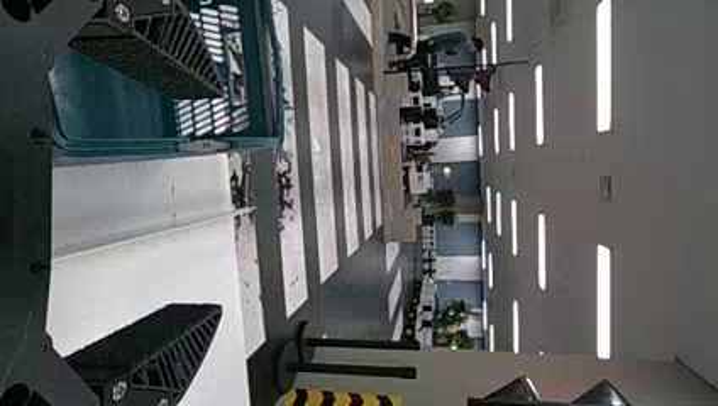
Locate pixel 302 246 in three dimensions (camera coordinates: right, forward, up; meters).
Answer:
(-0.447, 2.890, -0.353)

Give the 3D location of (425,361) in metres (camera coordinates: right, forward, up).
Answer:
(0.528, 2.899, -1.269)

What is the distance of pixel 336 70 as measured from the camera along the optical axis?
4.045m

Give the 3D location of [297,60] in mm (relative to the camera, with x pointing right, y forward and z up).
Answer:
(-494, 2924, 1130)

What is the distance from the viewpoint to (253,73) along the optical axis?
43.9 centimetres

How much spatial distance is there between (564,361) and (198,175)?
3093 millimetres

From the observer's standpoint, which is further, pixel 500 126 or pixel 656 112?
pixel 500 126

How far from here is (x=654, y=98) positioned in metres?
2.791

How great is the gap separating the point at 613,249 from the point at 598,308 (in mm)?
709

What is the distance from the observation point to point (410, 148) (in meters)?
10.296

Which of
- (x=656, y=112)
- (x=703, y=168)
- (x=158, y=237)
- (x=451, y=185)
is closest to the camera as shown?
(x=158, y=237)

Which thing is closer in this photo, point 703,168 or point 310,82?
point 703,168

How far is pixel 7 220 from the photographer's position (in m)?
0.112

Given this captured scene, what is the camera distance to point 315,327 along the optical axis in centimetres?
313.3

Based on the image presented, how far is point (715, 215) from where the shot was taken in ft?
7.294

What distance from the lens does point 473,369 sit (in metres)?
2.719

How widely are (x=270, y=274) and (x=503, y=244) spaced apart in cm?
863.1

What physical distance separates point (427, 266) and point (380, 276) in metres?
8.387

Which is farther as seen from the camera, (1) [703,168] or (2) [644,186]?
(2) [644,186]

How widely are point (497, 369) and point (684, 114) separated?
2205mm

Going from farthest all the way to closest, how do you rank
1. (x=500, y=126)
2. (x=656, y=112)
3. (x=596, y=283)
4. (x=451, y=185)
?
(x=451, y=185)
(x=500, y=126)
(x=596, y=283)
(x=656, y=112)

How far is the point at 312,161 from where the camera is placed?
10.453ft

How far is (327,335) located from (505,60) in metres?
7.825
